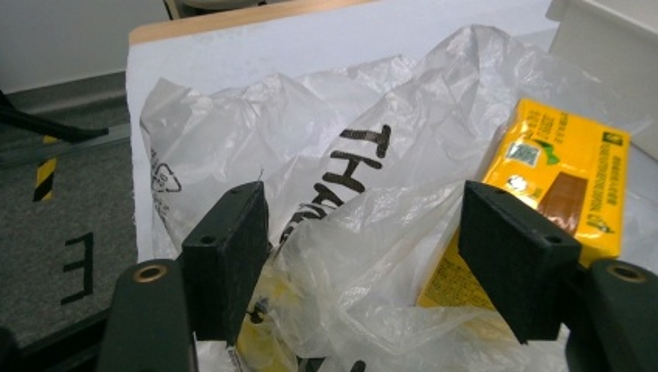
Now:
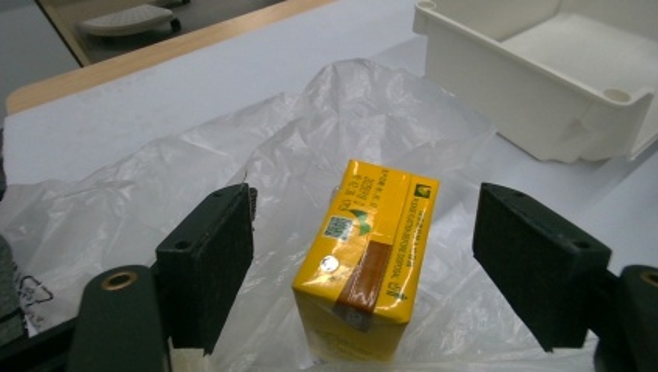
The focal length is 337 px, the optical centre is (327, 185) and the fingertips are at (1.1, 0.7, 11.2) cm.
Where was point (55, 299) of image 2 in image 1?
[182, 192]
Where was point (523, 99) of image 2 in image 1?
out of view
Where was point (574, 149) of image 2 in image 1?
out of view
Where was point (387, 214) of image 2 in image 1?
[575, 151]
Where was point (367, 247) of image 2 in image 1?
[557, 176]
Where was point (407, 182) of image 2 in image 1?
[592, 128]
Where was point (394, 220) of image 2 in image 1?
[586, 158]
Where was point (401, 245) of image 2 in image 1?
[596, 183]
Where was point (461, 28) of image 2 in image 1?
[614, 13]
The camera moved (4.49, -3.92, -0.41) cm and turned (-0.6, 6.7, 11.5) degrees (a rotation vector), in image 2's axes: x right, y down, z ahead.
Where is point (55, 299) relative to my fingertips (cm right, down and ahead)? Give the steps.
Match in image 1: (182, 192)
Lens distortion: small
With the camera's turn undone = (182, 192) rotated by (0.6, -6.7, -11.5) degrees = (137, 223)
Disparity in x = 137 - 55 = 82 px
Pixels from centre = 137 - 327 = -190 px
Depth = (focal length * move right - pixels from centre * move ahead) / disparity = (337 * 4.49 - (-190) * (-0.41)) / 82 = (1513.13 - 77.9) / 82 = 1435.23 / 82 = 17.5 cm
Right of the camera: about -14.4 cm
Down from the camera: about 6.0 cm
Offset = (right, down, depth) - fingertips = (-14.4, 6.0, 17.5) - (1.1, 0.7, 11.2) = (-15.5, 5.3, 6.3) cm
Is that point where the fingertips would close? no
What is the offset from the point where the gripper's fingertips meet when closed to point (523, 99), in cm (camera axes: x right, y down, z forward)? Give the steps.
Match in image 1: out of view, so can't triangulate
Depth: about 26.3 cm
Right of the camera = (x - centre x) * depth / focal length = (523 - 327) * 26.3 / 337 = 15.3 cm
Down from the camera = (y - centre y) * depth / focal length = (99 - 185) * 26.3 / 337 = -6.7 cm
Offset = (right, down, depth) - fingertips = (15.3, -6.7, 26.3) - (1.1, 0.7, 11.2) = (14.2, -7.4, 15.1) cm
Is that point where the fingertips would close? no
